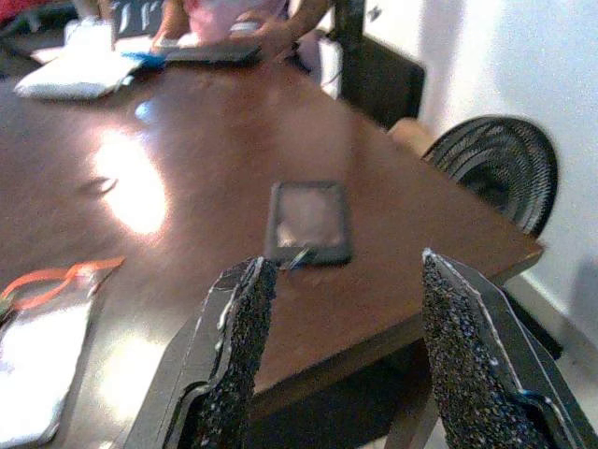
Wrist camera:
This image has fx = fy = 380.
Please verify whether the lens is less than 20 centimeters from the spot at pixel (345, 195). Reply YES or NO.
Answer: NO
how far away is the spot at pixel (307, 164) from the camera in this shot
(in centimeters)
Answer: around 36.5 centimeters
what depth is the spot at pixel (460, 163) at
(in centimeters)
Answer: around 64.4 centimeters
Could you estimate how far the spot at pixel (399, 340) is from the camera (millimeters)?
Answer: around 239 millimeters
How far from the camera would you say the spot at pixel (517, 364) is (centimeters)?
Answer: around 6.7 centimeters
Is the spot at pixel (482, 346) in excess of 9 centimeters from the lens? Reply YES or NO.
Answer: NO
